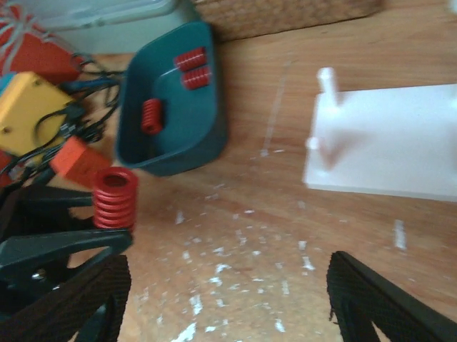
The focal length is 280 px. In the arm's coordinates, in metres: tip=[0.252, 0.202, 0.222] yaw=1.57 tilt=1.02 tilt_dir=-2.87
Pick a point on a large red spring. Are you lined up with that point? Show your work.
Large red spring: at (151, 121)
Where the gripper would land if lowered vertically: (320, 297)
Gap right in the image ≈ -0.216 m
Gap up in the image ≈ 0.259 m
Image right, in the arm's axes = (cos(yaw), sin(yaw)) = (cos(1.57), sin(1.57)) = (0.001, 1.000)
Image up, in the arm's axes = (-sin(yaw), cos(yaw)) = (-1.000, 0.001)
Move = gap right × image right + gap up × image up = -0.216 × (0.001, 1.000) + 0.259 × (-1.000, 0.001) = (-0.259, -0.216) m
New position = tip + move = (0.252, 0.202) + (-0.259, -0.216) = (-0.007, -0.014) m
Length of the move = √((-0.259)² + (-0.216)²) = 0.337 m
Lined up (within 0.02 m)? 0.337 ≥ 0.02, so no
